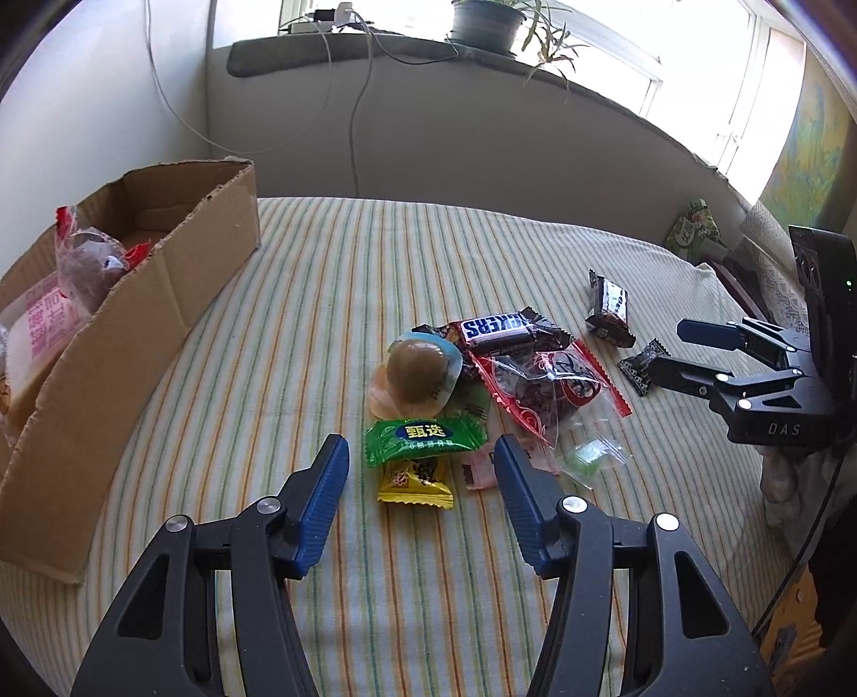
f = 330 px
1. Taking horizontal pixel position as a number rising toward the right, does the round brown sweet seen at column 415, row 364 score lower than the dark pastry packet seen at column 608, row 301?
Yes.
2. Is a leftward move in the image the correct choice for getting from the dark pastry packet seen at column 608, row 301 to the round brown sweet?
Yes.
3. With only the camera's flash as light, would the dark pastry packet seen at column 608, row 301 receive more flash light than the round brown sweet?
No.
